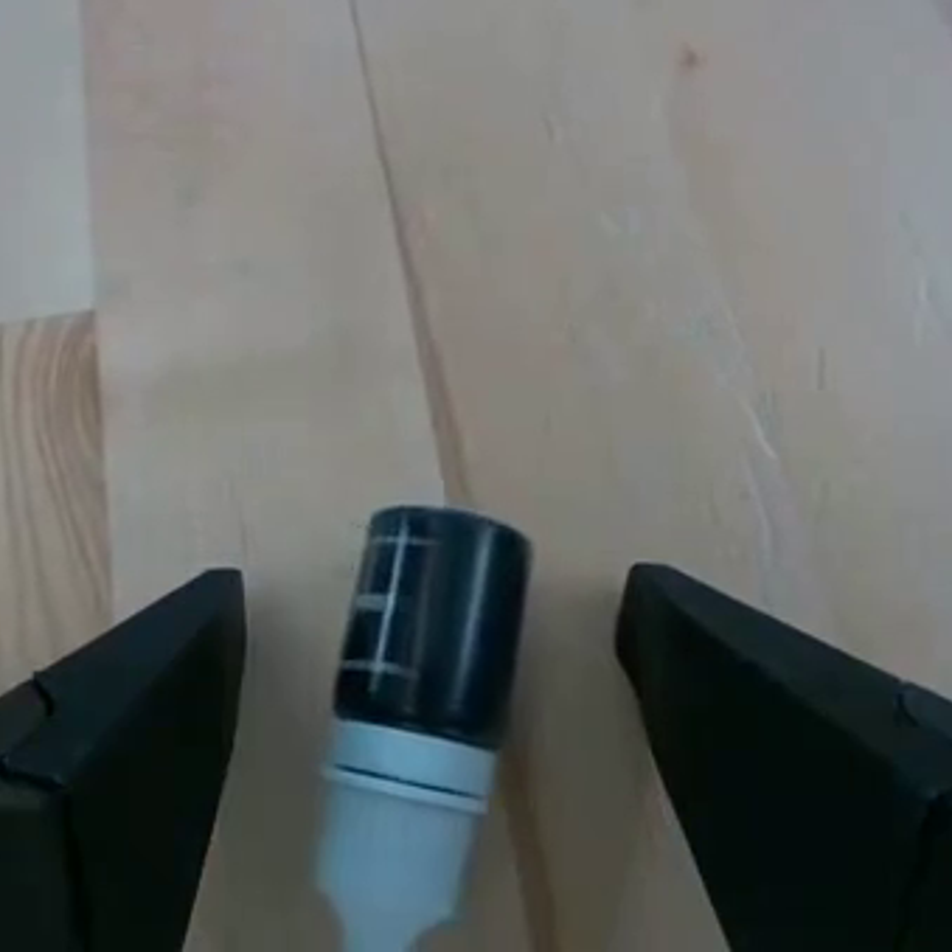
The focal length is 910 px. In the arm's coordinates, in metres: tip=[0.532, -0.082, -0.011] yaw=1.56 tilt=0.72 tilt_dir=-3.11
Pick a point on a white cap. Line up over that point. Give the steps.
White cap: at (369, 827)
Where the gripper would land: (443, 613)
Gap right in the picture ≈ -0.009 m
Gap up in the picture ≈ -0.023 m
Picture right, in the arm's axes = (cos(yaw), sin(yaw)) = (cos(1.56), sin(1.56)) = (0.011, 1.000)
Picture up, in the arm's axes = (-sin(yaw), cos(yaw)) = (-1.000, 0.011)
Move = gap right × picture right + gap up × picture up = -0.009 × (0.011, 1.000) + (-0.023) × (-1.000, 0.011) = (0.023, -0.009) m
Goal = tip + move = (0.532, -0.082) + (0.023, -0.009) = (0.555, -0.091) m
Length of the move = √(0.023² + (-0.009)²) = 0.025 m
Lined up before moving (within 0.02 m)? 0.025 ≥ 0.02, so no
